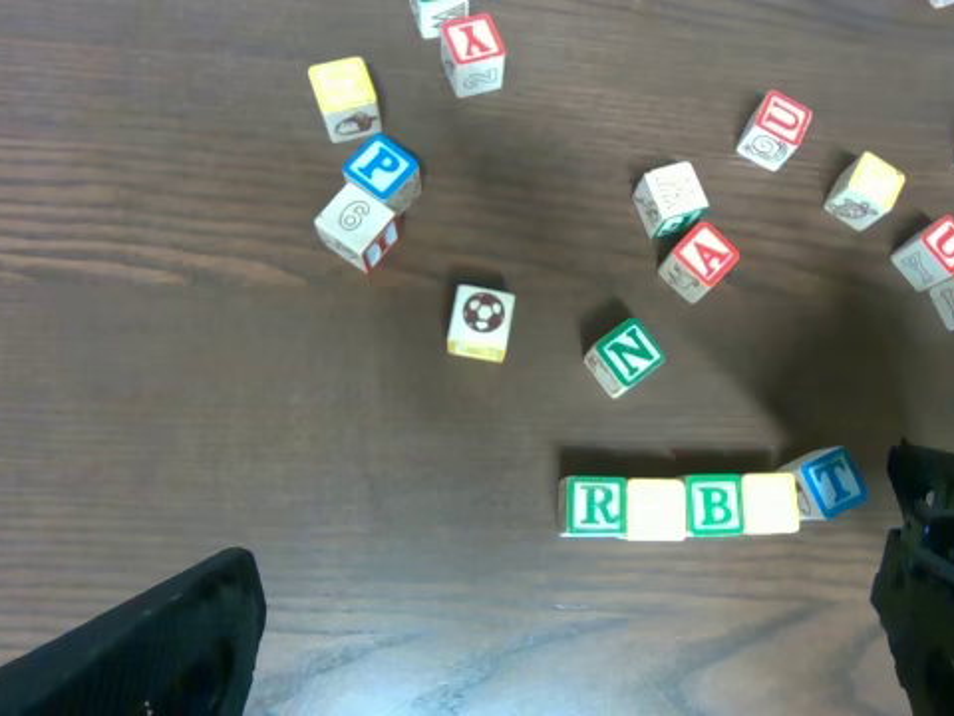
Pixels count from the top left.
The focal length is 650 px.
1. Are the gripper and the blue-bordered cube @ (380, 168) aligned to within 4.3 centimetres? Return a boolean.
false
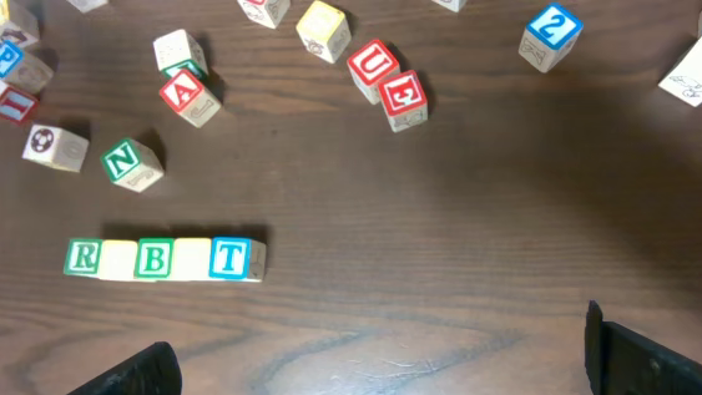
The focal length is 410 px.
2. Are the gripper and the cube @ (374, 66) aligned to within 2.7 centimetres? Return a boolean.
false
